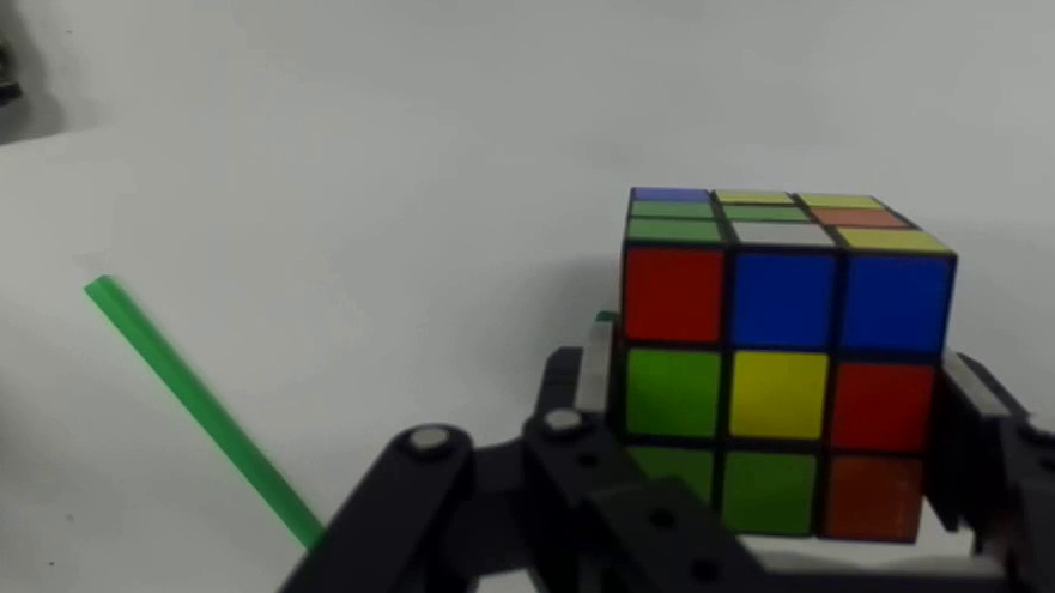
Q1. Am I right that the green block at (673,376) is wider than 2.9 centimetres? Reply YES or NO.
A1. NO.

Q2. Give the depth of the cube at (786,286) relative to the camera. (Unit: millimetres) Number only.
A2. 143

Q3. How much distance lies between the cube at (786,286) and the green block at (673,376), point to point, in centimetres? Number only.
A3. 2.6

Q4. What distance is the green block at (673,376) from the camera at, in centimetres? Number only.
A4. 14.9

